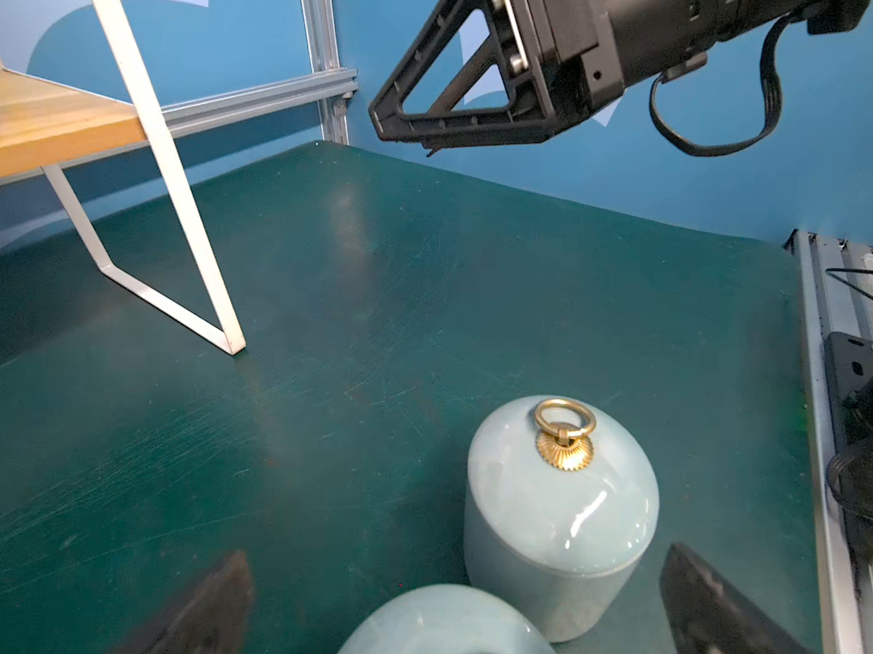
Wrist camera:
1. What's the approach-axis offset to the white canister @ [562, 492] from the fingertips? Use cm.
4.5 centimetres
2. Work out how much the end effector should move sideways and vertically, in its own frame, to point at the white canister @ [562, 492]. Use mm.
right: 39 millimetres, then down: 32 millimetres
